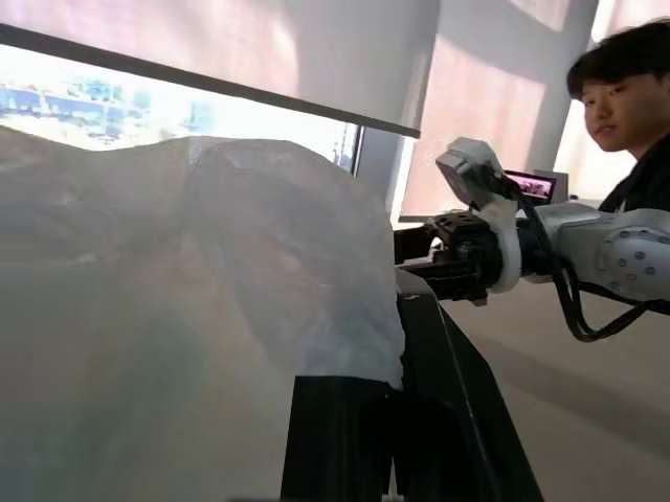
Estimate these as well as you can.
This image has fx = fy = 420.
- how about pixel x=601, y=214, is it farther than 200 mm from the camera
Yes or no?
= Yes.
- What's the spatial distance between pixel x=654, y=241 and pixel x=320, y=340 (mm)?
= 271
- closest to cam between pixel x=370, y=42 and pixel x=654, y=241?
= pixel x=654, y=241
